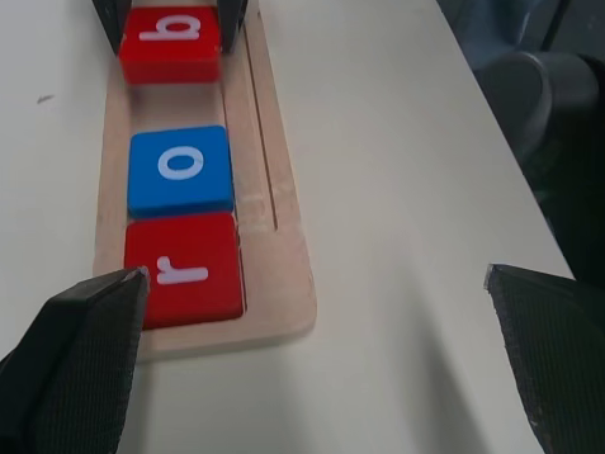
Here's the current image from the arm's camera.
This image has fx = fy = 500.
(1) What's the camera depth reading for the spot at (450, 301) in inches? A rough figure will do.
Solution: 5
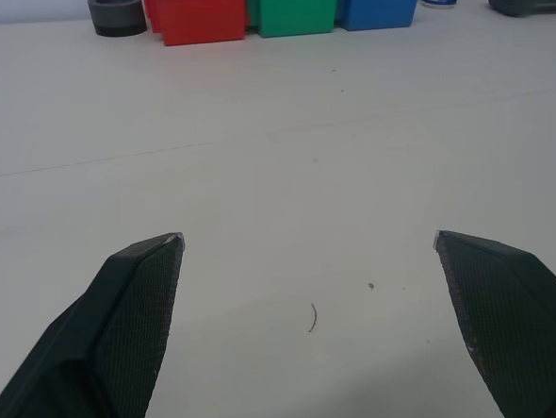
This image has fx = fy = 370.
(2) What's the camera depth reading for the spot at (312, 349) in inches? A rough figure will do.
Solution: 6
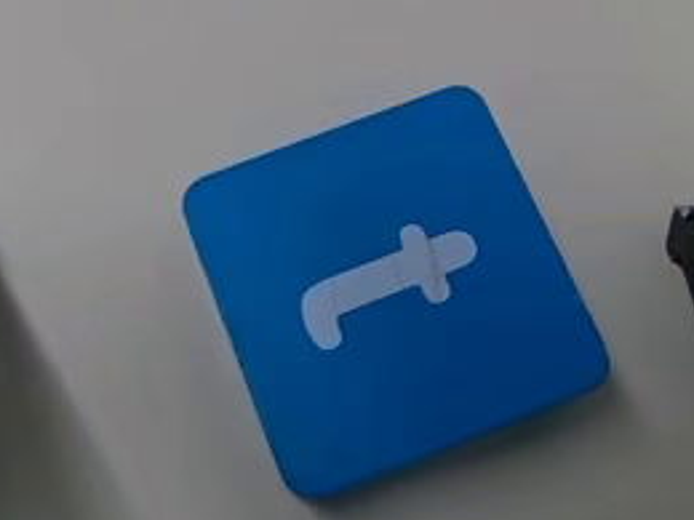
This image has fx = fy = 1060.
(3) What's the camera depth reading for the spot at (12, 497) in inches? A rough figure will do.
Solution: 4
